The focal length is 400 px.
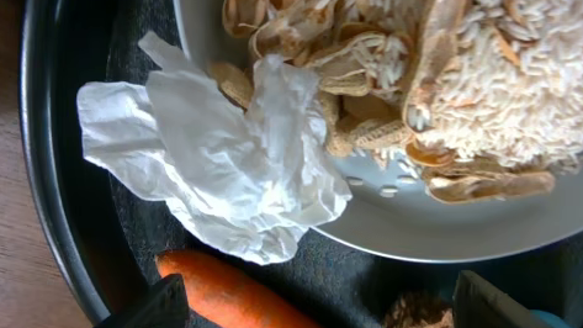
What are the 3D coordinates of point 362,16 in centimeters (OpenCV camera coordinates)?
(2.0, -4.1, 10.9)

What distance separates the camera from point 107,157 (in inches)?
4.09

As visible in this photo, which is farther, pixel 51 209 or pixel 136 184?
pixel 51 209

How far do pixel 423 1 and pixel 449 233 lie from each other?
90 millimetres

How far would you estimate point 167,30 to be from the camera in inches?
5.04

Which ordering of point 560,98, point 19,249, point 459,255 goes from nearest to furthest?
point 560,98, point 459,255, point 19,249

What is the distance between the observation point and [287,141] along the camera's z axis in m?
0.10

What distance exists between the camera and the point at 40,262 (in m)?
0.17

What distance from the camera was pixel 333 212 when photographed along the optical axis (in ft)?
0.37

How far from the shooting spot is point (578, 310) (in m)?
0.20

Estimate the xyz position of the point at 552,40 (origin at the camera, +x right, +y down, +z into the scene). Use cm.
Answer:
(7.7, -3.7, 11.1)

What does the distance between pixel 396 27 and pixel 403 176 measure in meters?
0.06

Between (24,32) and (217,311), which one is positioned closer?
(24,32)

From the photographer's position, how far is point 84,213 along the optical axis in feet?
0.48

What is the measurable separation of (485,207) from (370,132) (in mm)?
67

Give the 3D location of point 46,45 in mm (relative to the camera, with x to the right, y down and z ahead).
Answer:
(-67, -33, 113)

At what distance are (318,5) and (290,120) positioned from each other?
3.7cm

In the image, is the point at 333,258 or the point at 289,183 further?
the point at 333,258

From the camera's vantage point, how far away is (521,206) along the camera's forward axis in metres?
0.15

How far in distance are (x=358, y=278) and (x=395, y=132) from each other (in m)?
0.08

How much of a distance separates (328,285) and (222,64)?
114 millimetres

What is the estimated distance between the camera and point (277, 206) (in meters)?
0.10

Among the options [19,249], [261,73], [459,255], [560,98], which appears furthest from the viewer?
[19,249]
